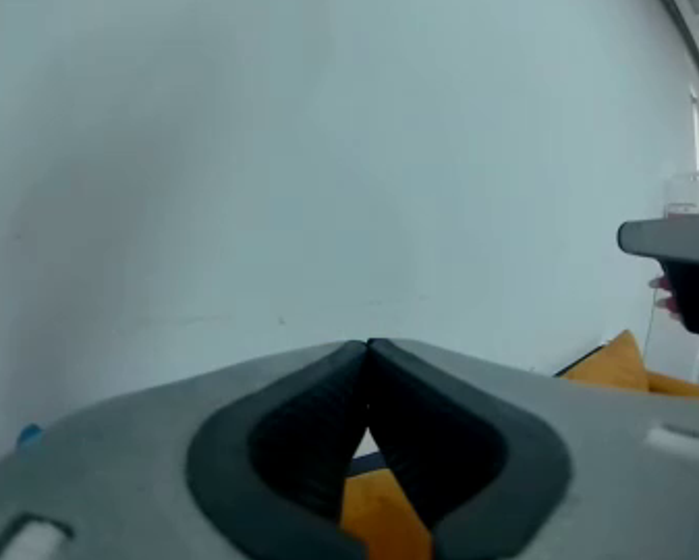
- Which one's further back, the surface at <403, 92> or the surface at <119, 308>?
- Depth comparison of the surface at <403, 92> and the surface at <119, 308>: the farther is the surface at <403, 92>.
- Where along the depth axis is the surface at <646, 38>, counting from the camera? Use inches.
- The camera sees the surface at <646, 38> at a depth of 34.4 in.
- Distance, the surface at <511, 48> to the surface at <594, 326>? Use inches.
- The surface at <511, 48> and the surface at <594, 326> sit about 35.4 in from each other.
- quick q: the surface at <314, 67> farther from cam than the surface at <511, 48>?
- Nope
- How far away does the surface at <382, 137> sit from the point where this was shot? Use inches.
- The surface at <382, 137> lies at roughly 17.7 in from the camera.
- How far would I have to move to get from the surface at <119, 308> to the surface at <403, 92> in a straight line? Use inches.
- The distance of the surface at <119, 308> from the surface at <403, 92> is about 20.6 in.
